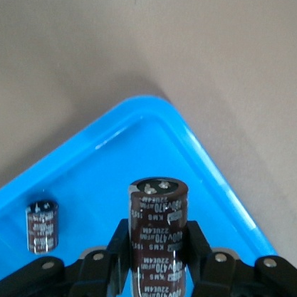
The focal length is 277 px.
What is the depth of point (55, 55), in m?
0.250
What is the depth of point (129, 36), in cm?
24.8
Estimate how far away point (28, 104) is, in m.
0.261
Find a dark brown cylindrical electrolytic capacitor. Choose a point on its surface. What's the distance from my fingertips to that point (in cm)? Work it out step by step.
Where the fingertips would meet: pixel (160, 245), depth ≈ 16.4 cm
Dark brown cylindrical electrolytic capacitor: pixel (156, 241), depth ≈ 12.7 cm
Forward = object depth − fingertip depth = 12.7 − 16.4 = -3.7 cm
Right of the fingertips ≈ 0.1 cm
Down from the fingertips ≈ -1.6 cm
Straight-line distance = √(forward² + right² + down²) = √((-3.7)² + 0.1² + (-1.6)²) = 4.0 cm
